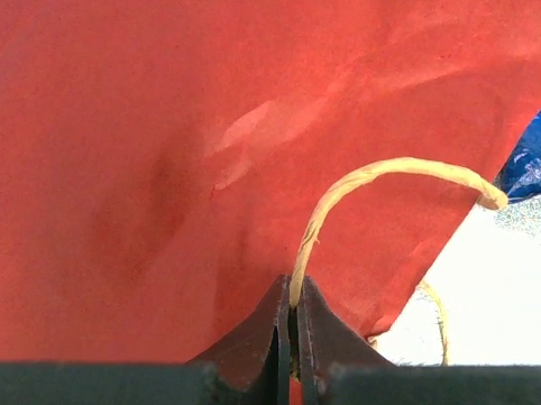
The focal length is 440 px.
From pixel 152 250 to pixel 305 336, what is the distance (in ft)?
0.327

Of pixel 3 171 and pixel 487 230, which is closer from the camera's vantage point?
pixel 3 171

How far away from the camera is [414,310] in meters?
0.337

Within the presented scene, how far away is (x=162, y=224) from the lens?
17.8 cm

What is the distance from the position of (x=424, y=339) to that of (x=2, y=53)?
0.327 m

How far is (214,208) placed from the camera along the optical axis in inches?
7.00

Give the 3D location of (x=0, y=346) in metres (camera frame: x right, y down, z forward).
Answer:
(-0.102, 0.055, 0.169)

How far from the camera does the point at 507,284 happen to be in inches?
13.74

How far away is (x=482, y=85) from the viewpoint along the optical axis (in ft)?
0.608

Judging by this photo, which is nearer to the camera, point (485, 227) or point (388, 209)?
point (388, 209)

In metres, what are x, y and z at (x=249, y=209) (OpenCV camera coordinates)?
(-0.008, 0.003, 0.176)

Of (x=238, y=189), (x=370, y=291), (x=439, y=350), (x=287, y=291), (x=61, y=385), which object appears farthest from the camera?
(x=439, y=350)

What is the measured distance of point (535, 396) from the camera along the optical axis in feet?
0.100

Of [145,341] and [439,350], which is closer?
[145,341]

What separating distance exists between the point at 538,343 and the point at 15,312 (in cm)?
37.4

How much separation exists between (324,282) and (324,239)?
0.016m

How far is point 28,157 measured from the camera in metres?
0.191

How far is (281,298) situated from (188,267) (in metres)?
0.063

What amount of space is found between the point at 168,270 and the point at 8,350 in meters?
0.067

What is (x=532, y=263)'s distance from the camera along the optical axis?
1.164 ft

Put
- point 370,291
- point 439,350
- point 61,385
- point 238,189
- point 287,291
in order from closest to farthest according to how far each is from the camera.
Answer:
point 61,385 < point 287,291 < point 370,291 < point 238,189 < point 439,350

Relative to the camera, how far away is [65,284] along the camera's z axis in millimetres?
174

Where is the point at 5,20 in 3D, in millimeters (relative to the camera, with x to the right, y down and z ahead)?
(-127, -87, 223)
